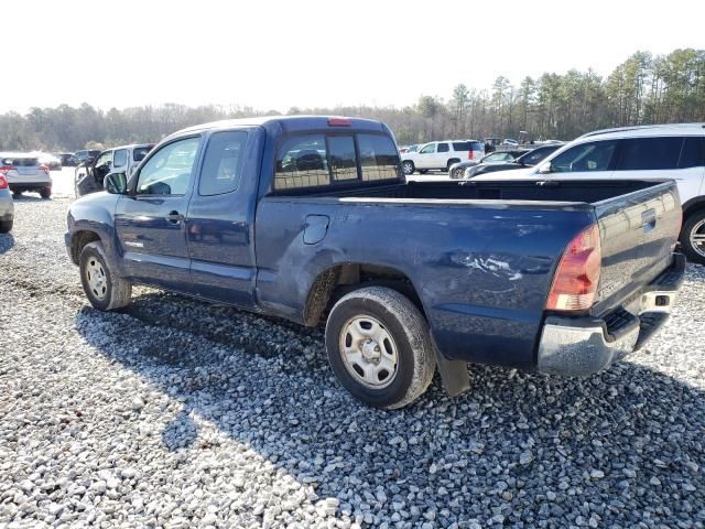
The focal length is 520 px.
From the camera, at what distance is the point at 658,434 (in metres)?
3.03

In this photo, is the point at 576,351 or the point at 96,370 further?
the point at 96,370

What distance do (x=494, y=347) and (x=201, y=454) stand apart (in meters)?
1.76

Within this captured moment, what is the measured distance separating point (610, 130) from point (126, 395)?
7695 millimetres

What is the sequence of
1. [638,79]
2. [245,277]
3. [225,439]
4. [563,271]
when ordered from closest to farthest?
[563,271]
[225,439]
[245,277]
[638,79]

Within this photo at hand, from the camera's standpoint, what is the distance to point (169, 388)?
12.4ft

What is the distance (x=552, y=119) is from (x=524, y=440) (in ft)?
277

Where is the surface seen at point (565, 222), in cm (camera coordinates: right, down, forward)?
(102, -20, 250)

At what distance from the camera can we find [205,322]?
5121mm

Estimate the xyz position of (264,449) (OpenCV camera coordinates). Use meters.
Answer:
(-0.51, 1.07, 3.02)

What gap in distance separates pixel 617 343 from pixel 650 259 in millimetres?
888

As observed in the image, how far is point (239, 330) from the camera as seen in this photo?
4.86 metres

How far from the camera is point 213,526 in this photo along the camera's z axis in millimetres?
2434

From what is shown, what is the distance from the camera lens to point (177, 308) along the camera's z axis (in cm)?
563

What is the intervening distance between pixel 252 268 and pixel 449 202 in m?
1.72

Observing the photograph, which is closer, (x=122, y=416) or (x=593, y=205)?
(x=593, y=205)

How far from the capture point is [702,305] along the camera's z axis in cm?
545

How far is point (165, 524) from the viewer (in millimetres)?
2461

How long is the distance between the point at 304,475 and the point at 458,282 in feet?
4.32

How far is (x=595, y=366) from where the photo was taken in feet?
8.63

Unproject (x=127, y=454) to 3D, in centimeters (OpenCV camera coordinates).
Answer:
(-129, 109, 300)

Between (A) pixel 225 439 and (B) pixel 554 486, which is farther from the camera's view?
(A) pixel 225 439

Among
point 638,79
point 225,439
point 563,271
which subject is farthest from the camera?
point 638,79
